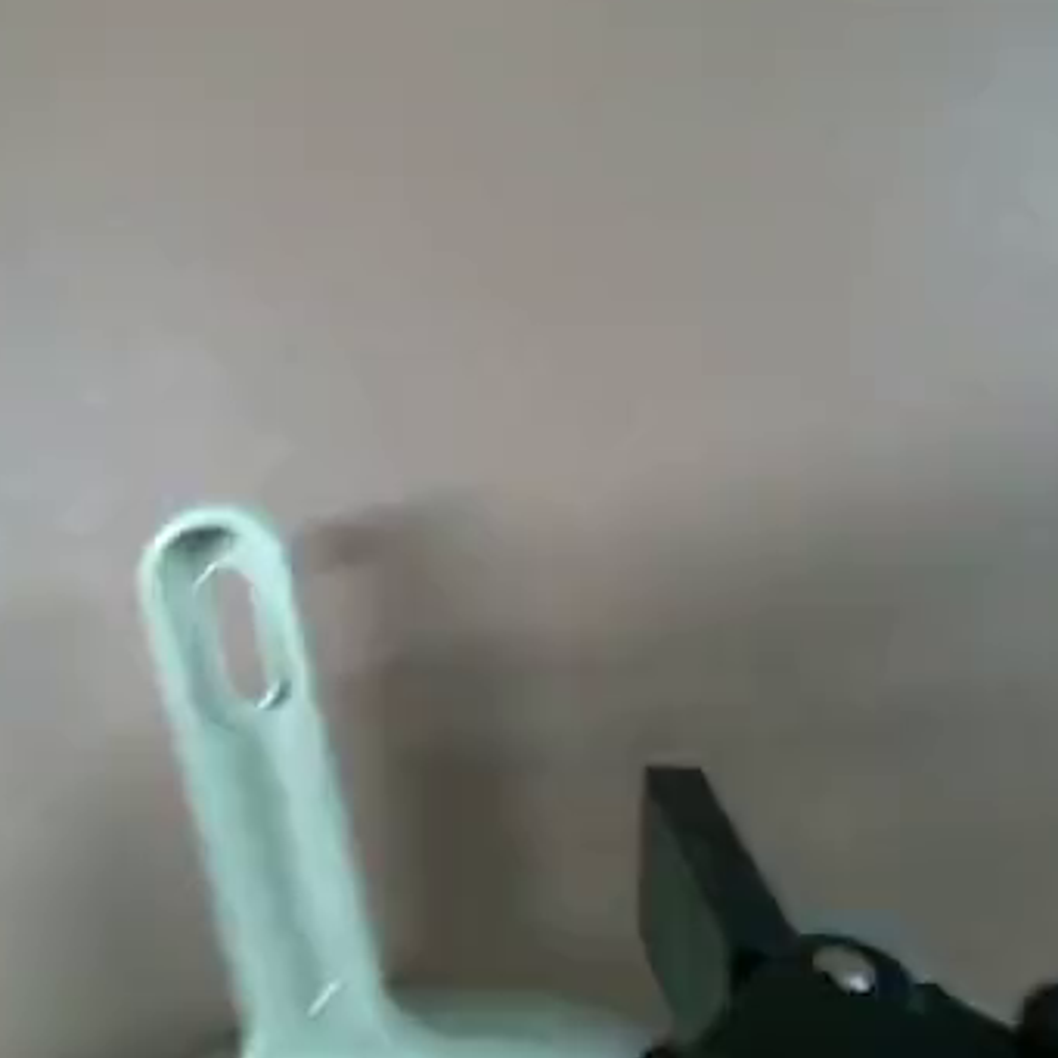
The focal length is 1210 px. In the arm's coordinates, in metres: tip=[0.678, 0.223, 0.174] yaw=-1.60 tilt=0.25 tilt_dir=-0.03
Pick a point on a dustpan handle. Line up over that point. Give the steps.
Dustpan handle: at (262, 777)
Where the gripper would land: (340, 652)
Gap right in the picture ≈ -0.017 m
Gap up in the picture ≈ -0.026 m
Picture right, in the arm's axes = (cos(yaw), sin(yaw)) = (cos(-1.60), sin(-1.60)) = (-0.029, -1.000)
Picture up, in the arm's axes = (-sin(yaw), cos(yaw)) = (1.000, -0.029)
Move = gap right * picture right + gap up * picture up = -0.017 * (-0.029, -1.000) + (-0.026) * (1.000, -0.029) = (-0.026, 0.018) m
New position = tip + move = (0.678, 0.223) + (-0.026, 0.018) = (0.652, 0.241) m
Distance to move = sqrt((-0.026)^2 + 0.018^2) = 0.032 m
Already lined up (within 0.02 m)? 0.032 >= 0.02, so no
